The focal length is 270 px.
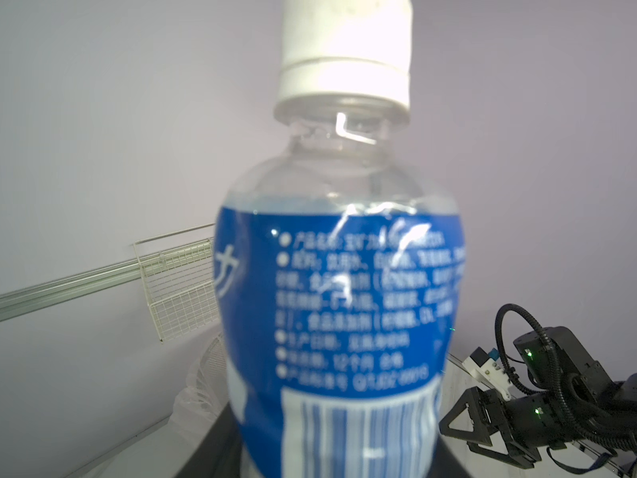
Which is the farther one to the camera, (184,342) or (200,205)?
(184,342)

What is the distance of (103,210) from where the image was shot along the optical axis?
0.51 m

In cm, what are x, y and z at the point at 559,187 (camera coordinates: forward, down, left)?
(54.0, -10.0, -49.6)

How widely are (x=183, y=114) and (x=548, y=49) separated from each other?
0.72m

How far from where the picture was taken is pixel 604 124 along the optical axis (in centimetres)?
46.8

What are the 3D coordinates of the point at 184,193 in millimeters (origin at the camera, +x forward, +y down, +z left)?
(580, -91, 286)

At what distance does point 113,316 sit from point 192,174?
32.0 cm

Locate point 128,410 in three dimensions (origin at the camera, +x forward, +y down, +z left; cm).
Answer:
(64.1, 37.4, 44.1)

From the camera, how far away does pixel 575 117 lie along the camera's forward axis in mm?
495

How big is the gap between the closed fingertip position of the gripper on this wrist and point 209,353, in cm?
46.1

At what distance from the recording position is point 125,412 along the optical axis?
0.64m

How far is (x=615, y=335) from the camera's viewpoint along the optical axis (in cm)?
53.0

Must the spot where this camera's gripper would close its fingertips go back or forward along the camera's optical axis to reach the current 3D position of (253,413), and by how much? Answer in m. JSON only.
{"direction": "back", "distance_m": 0.042}

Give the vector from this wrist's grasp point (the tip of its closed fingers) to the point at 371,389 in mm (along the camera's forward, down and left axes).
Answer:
(-49, -25, -8)

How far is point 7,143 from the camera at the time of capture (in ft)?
1.37

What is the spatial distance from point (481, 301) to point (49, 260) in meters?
0.97

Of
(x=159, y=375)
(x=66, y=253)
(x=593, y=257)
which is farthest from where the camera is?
(x=159, y=375)

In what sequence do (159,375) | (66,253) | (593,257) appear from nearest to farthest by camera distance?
(66,253), (593,257), (159,375)

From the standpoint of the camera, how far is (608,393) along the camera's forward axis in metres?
0.32

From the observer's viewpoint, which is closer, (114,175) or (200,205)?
(114,175)

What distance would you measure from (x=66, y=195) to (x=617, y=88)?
967mm

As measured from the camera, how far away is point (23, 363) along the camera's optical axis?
50.4 centimetres

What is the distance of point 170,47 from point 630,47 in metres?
0.79

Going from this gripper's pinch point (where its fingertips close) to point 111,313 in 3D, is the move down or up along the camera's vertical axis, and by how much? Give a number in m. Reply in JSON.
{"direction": "down", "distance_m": 0.094}

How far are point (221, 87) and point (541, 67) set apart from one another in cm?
64.7

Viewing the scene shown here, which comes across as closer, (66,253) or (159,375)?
(66,253)

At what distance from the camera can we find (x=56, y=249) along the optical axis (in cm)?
48.5
